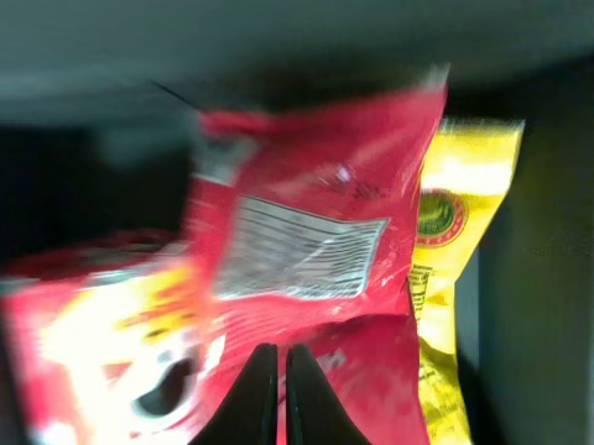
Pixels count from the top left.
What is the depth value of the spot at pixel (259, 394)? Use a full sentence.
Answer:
Relative to the camera, the spot at pixel (259, 394) sits at a depth of 6.8 centimetres.
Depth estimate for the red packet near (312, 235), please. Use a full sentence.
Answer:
The picture puts the red packet near (312, 235) at a depth of 12.5 centimetres.
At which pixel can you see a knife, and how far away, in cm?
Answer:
I can't see the knife here.
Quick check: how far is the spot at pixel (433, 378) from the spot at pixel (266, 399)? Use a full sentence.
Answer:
Going straight from the spot at pixel (433, 378) to the spot at pixel (266, 399) covers 14.3 centimetres.
